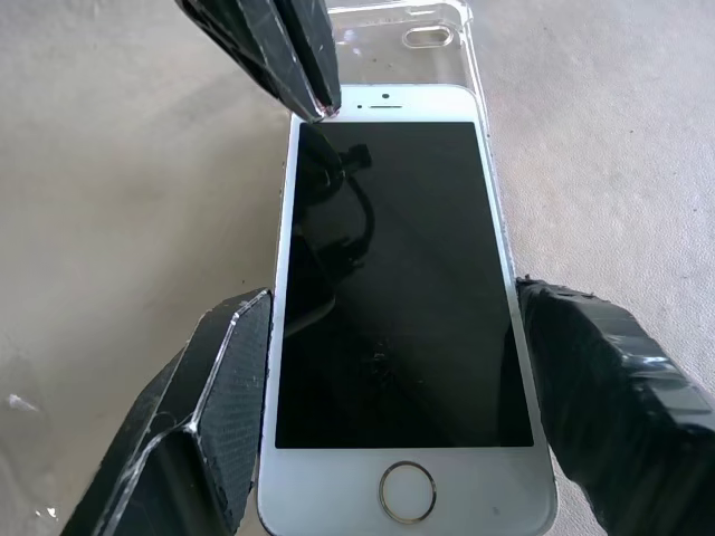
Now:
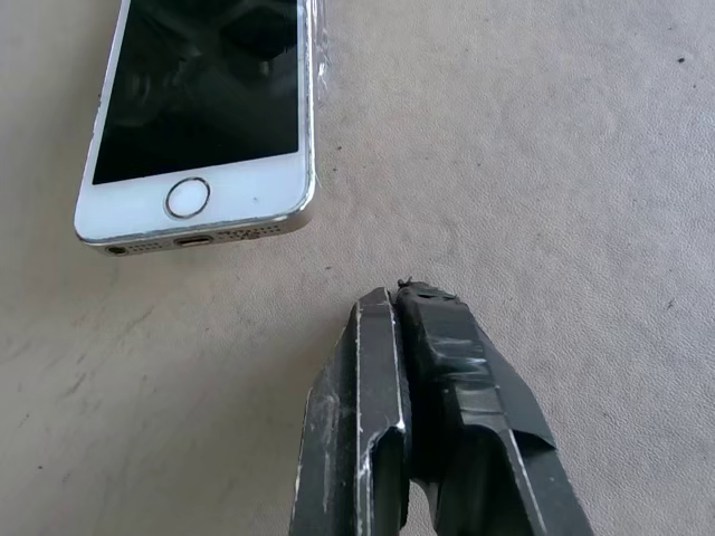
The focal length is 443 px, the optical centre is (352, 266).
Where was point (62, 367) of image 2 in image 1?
out of view
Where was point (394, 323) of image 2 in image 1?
on the gripper
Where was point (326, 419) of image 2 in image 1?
on the gripper
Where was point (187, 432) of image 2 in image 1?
out of view
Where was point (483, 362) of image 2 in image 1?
on the gripper
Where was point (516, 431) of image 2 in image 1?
on the gripper
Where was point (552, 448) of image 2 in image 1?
on the gripper
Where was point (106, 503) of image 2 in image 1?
out of view
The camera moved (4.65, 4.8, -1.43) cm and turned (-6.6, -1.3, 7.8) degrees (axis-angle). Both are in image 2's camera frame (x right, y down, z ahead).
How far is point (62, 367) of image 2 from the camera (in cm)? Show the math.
Match in image 1: out of view, so can't triangulate
Estimated depth: about 11.4 cm
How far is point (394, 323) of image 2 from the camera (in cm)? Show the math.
Match in image 1: it moves with the camera, so can't triangulate
Estimated depth: about 7.5 cm
